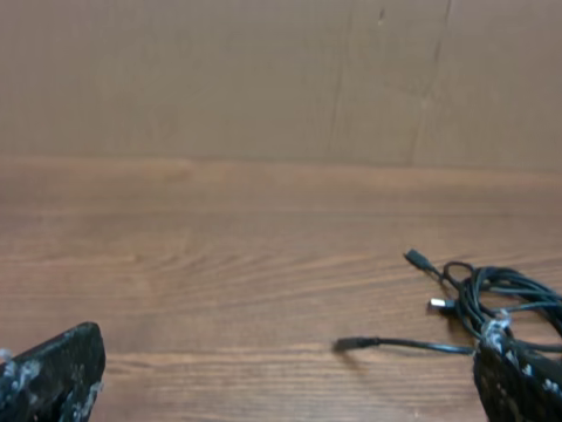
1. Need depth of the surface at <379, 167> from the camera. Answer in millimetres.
about 636 millimetres
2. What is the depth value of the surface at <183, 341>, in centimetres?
about 30 centimetres
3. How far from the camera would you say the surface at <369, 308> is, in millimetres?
about 346 millimetres
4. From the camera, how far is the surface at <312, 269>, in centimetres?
about 39 centimetres
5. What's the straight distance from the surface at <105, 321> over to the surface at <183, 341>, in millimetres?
about 67 millimetres
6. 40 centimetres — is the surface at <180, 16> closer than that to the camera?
no
